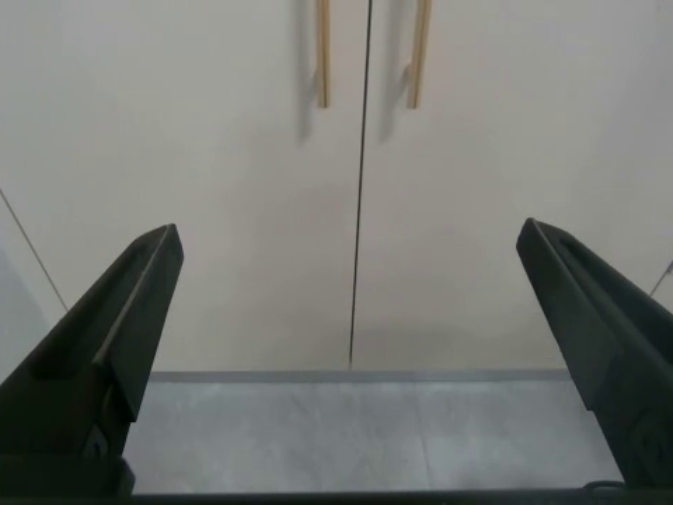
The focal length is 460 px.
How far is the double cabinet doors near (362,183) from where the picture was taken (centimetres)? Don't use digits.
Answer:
Forty-eight centimetres
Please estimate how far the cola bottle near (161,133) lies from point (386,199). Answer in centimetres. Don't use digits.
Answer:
Can't see any cola bottle
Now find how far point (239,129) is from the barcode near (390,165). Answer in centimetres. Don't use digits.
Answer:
Not in frame
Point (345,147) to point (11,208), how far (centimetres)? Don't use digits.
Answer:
Thirty-eight centimetres
